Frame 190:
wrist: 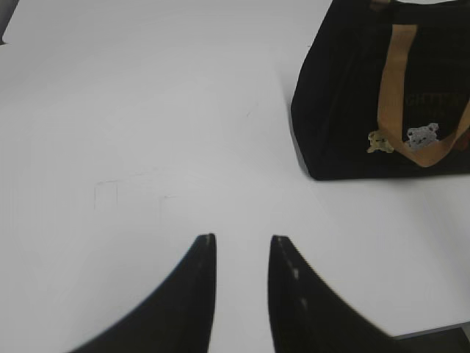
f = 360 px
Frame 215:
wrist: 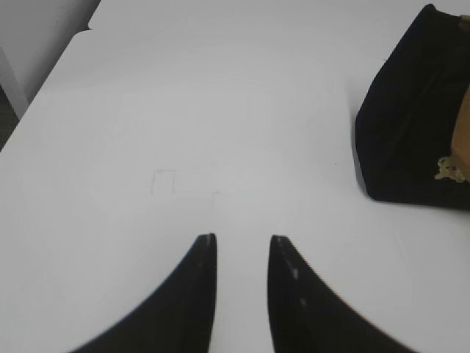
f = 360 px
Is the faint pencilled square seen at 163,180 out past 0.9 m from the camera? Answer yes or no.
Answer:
no
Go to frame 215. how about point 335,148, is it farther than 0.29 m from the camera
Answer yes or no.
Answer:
yes
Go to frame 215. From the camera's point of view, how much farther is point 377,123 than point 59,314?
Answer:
0.059 m
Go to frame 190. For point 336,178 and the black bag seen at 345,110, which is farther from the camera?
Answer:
point 336,178
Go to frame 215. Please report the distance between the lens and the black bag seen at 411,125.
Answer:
0.354 m
